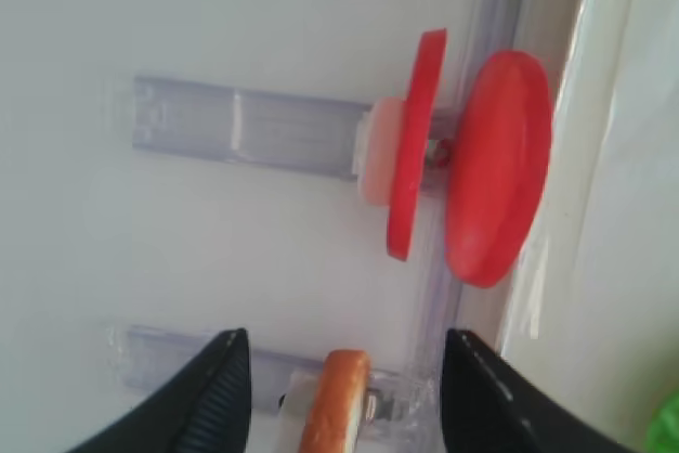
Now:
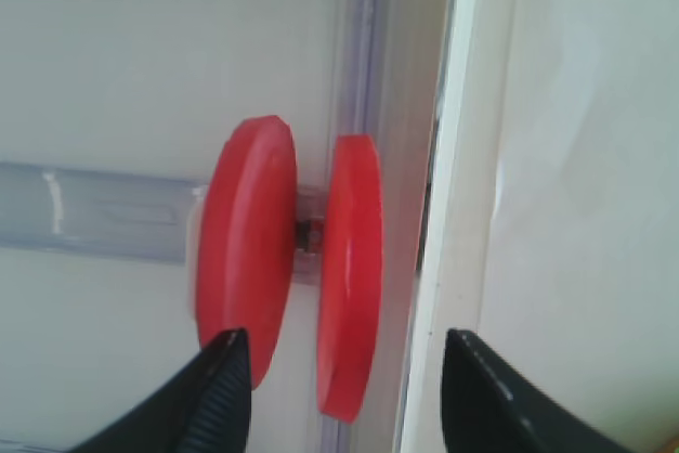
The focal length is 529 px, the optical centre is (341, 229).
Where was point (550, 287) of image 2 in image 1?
[646, 207]
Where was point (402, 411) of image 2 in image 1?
[503, 312]
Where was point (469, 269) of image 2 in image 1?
[574, 188]
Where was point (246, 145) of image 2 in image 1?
[433, 48]
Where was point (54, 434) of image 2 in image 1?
[196, 321]
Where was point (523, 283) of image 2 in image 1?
[622, 202]
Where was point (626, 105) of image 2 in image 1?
out of view
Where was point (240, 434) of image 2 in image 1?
on the gripper
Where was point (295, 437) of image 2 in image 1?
[403, 333]
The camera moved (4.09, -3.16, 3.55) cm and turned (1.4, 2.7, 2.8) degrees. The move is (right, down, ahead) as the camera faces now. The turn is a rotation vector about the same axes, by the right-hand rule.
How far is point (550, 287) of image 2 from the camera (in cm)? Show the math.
Same point in image 1: (646, 207)
Lens distortion: small
Without the rotation = (646, 207) rotated by (-1.4, -2.7, -2.8) degrees = (612, 206)
Parallax in y = 206 - 287 = -81 px
Pixels from centre = 206 - 229 = -23 px
Depth = (focal length · move down - pixels from centre · move ahead) / parallax = (529 · (-3.16) - (-23) · 3.55) / (-81) = (-1671.64 - (-81.65)) / (-81) = -1589.99 / (-81) = 19.6 cm
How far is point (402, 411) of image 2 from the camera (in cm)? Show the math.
Same point in image 1: (503, 312)
Lens distortion: small
Without the rotation = (503, 312) rotated by (-1.4, -2.7, -2.8) degrees = (481, 317)
Parallax in y = 317 - 411 = -94 px
Pixels from centre = 317 - 229 = 88 px
Depth = (focal length · move down - pixels from centre · move ahead) / parallax = (529 · (-3.16) - 88 · 3.55) / (-94) = (-1671.64 - 312.4) / (-94) = -1984.04 / (-94) = 21.1 cm
